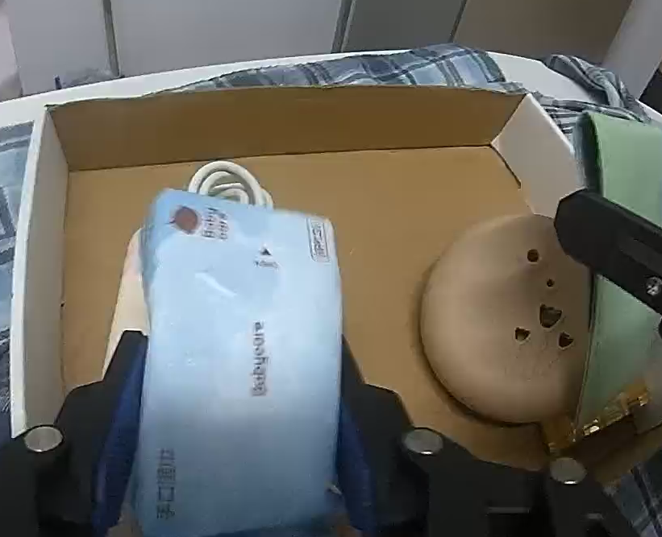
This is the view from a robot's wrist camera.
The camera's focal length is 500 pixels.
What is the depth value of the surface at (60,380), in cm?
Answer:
14.0
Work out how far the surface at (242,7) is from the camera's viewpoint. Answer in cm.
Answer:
115.9
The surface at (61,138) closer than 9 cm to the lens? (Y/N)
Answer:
N
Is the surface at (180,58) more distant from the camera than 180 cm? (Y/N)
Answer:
N
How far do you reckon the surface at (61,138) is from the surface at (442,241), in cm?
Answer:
17.2
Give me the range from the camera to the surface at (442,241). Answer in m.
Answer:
0.225
